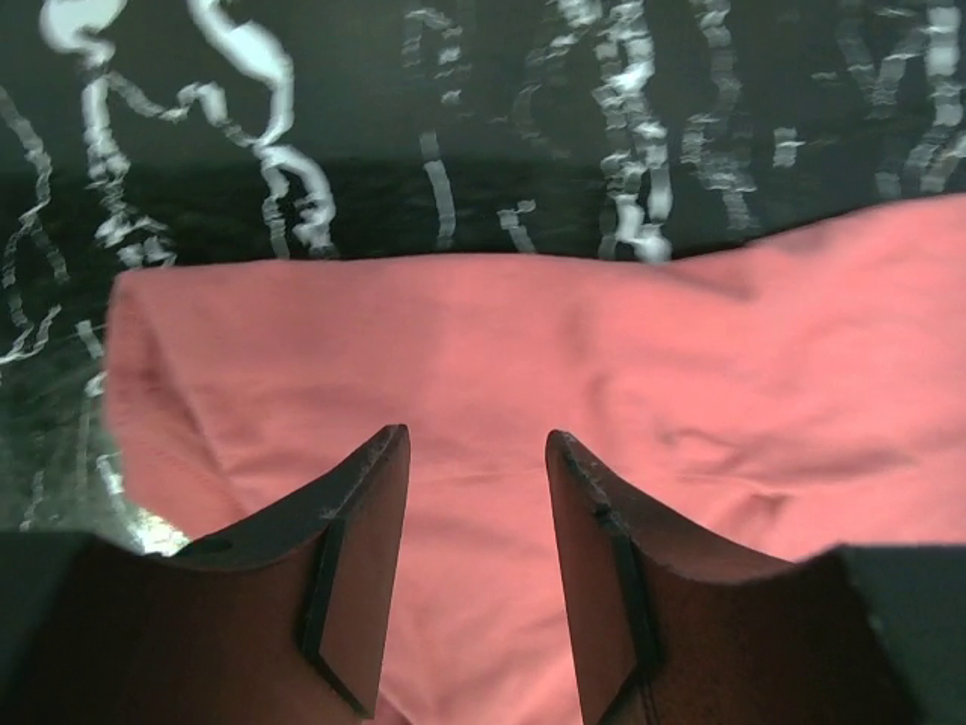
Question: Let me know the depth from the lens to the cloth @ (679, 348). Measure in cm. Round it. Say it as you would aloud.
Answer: Twenty-four centimetres.

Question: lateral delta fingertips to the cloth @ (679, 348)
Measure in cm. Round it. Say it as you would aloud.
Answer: Eight centimetres to the right.

